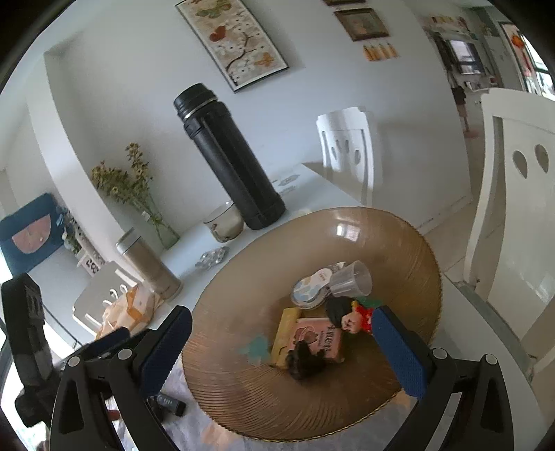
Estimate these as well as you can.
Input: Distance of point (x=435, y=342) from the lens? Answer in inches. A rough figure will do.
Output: 6 inches
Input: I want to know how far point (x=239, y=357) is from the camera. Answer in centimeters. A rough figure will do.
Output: 23 centimeters
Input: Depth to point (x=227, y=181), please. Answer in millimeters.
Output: 468 millimeters
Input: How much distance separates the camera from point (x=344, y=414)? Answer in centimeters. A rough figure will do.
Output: 12 centimeters
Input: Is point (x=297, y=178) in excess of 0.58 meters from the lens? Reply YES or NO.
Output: YES
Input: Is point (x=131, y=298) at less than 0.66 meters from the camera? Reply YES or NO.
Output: YES
